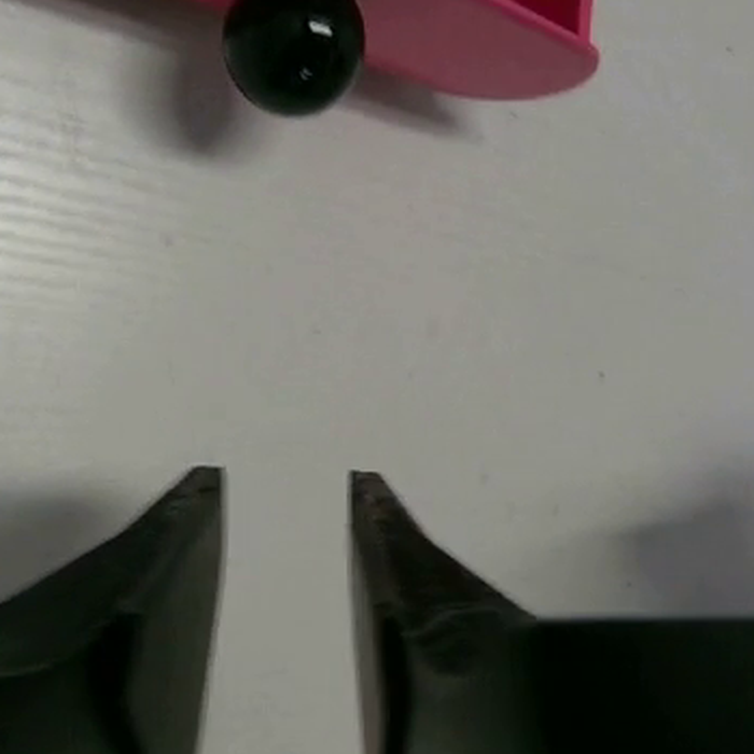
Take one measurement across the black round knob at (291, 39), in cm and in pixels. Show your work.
True span ~ 2.9 cm
Opposite edges: (225, 39), (362, 39)
Apparent span = 362 - 225 = 137 px
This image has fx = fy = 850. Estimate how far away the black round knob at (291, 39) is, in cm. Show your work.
Distance = focal length * true span / apparent span = 850 * 2.9 / 137 = 18.0 cm
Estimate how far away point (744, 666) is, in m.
0.033
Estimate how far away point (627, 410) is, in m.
0.327
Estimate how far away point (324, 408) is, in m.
0.237
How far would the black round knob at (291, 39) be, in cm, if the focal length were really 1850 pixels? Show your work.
Distance = focal length * true span / apparent span = 1850 * 2.9 / 137 = 39.2 cm
